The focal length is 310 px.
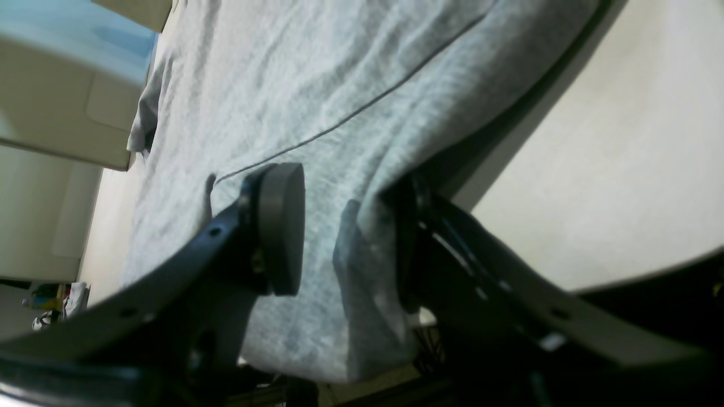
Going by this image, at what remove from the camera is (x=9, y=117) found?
56.7 centimetres

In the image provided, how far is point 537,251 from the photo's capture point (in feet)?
0.30

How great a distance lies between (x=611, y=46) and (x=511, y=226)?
59 mm

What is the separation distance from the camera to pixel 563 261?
87 millimetres

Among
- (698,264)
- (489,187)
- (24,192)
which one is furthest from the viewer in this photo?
(24,192)

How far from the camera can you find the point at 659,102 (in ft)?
0.26

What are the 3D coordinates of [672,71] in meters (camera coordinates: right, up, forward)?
(0.079, 0.034, 0.078)

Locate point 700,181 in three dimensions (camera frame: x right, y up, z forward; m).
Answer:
(0.079, 0.005, 0.071)

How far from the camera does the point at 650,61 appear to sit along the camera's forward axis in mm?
81

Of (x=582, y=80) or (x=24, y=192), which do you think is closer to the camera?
(x=582, y=80)

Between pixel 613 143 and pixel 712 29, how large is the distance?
3.4 centimetres

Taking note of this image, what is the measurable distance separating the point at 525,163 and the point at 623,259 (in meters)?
0.04

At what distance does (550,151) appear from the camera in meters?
0.09

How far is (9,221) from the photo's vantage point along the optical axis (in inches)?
27.67

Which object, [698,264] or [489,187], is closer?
[698,264]

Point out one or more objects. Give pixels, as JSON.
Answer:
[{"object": "T-shirt", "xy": [317, 85]}]

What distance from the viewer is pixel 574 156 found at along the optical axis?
0.09 m

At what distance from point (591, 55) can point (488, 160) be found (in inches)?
1.62
